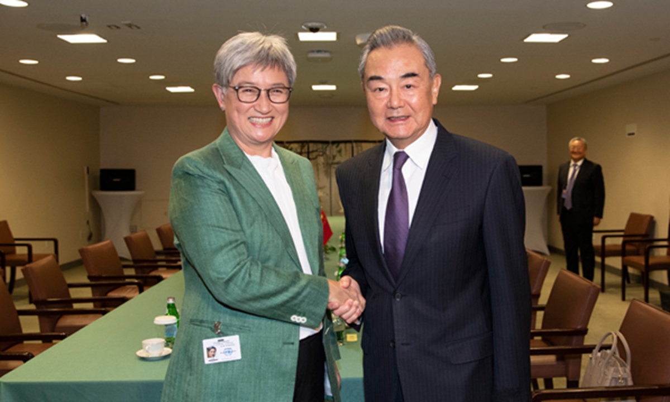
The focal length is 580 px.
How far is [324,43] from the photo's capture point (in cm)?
598

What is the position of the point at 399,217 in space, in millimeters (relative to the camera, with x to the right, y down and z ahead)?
(186, 47, 1659)

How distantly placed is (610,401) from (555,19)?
3.61 meters

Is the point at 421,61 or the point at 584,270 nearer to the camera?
the point at 421,61

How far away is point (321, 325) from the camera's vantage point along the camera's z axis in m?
1.82

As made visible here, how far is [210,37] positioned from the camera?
221 inches

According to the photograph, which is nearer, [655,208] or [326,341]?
[326,341]

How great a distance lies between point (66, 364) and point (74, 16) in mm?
3531

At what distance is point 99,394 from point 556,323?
2.47 meters

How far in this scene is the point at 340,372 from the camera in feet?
6.90

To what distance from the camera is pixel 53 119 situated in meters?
10.1

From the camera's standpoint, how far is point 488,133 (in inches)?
491

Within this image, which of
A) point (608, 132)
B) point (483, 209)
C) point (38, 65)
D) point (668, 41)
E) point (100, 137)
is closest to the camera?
point (483, 209)

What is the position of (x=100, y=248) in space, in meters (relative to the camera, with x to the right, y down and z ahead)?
(-2.09, 0.42, 5.12)

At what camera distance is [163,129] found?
12.4 m

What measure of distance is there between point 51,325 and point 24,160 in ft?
20.0

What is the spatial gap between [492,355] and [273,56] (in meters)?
1.07

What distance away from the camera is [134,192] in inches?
447

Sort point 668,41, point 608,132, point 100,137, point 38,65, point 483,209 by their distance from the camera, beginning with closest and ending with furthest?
point 483,209 → point 668,41 → point 38,65 → point 608,132 → point 100,137

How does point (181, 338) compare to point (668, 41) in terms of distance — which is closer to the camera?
point (181, 338)

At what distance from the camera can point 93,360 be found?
7.39 ft

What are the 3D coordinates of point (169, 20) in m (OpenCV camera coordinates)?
(-1.42, -1.54, 4.93)

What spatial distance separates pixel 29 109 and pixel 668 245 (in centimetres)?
944
